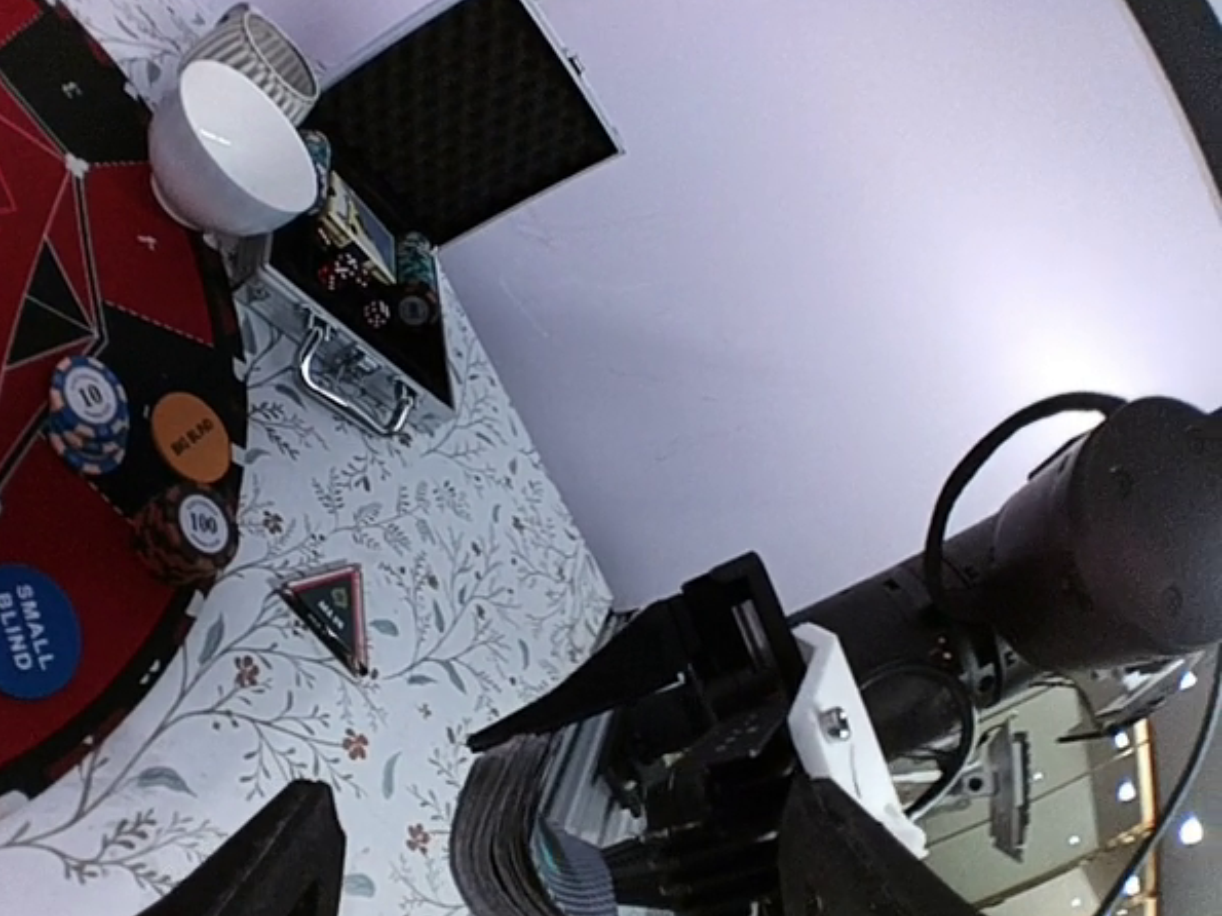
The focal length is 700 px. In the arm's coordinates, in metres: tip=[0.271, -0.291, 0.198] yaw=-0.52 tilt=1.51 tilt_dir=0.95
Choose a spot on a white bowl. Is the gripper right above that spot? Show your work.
White bowl: at (233, 142)
Going straight down, the gripper lands at: (19, 890)
Error right in the picture ≈ -0.159 m, after correcting for the viewing angle (in raw pixels, the point is right of the landing spot)
Error up in the picture ≈ 0.380 m
Picture right, in the arm's axes = (cos(yaw), sin(yaw)) = (cos(-0.52), sin(-0.52)) = (0.868, -0.497)
Picture up, in the arm's axes = (-sin(yaw), cos(yaw)) = (0.497, 0.868)
Move = error right × picture right + error up × picture up = -0.159 × (0.868, -0.497) + 0.380 × (0.497, 0.868) = (0.051, 0.409) m
New position = tip + move = (0.271, -0.291) + (0.051, 0.409) = (0.322, 0.118) m
Length of the move = √(0.051² + 0.409²) = 0.412 m
Lined up (within 0.02 m)? 0.412 ≥ 0.02, so no
